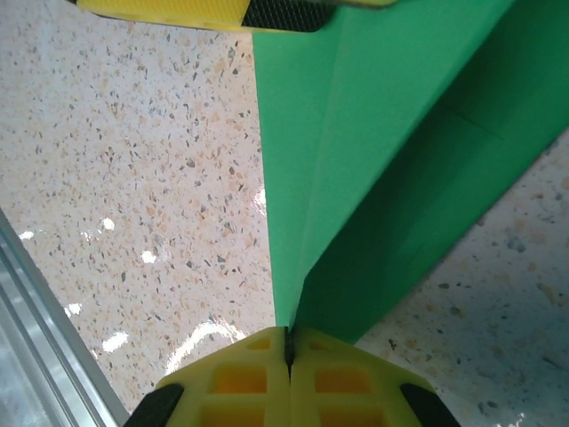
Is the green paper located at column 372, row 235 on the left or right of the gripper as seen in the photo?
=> right
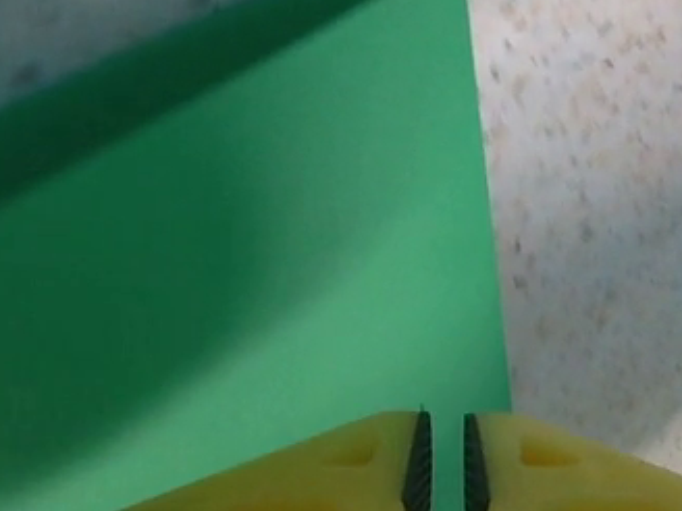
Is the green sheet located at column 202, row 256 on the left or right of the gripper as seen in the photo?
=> left
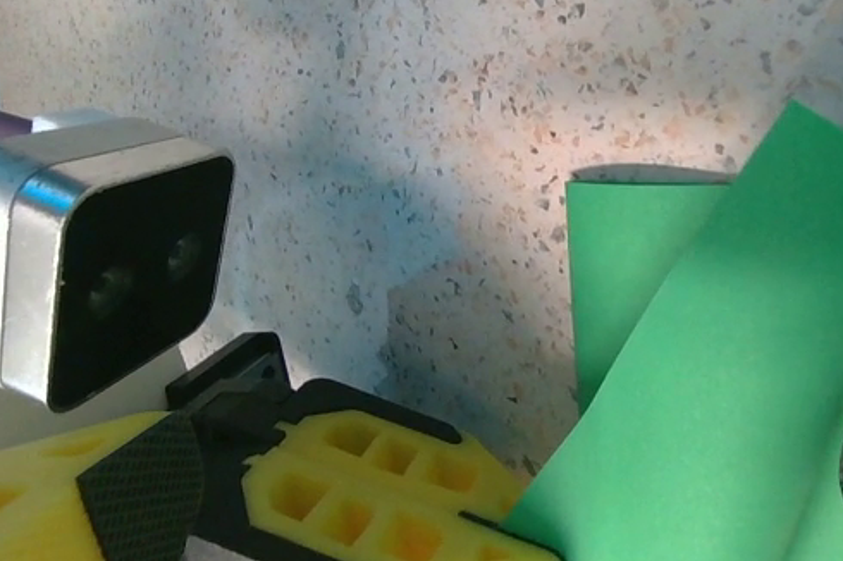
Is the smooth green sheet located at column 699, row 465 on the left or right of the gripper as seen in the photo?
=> right
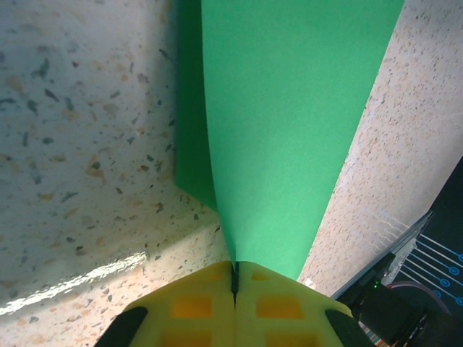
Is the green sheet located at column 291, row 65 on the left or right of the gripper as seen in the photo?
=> right
